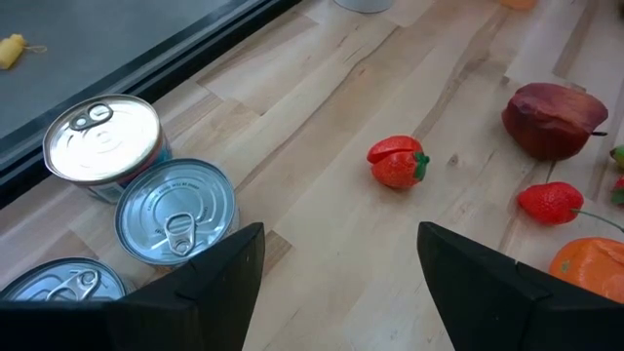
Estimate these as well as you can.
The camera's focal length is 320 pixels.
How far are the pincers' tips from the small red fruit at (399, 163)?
16.3 cm
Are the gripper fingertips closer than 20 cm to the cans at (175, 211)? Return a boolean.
true
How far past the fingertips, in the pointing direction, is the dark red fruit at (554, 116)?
18.2 cm
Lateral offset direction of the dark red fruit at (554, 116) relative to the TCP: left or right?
right
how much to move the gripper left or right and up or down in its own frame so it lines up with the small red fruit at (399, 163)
right by 5.8 cm; down by 2.1 cm
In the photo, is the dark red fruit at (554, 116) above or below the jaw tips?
above
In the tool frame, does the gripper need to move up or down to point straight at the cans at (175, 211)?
down
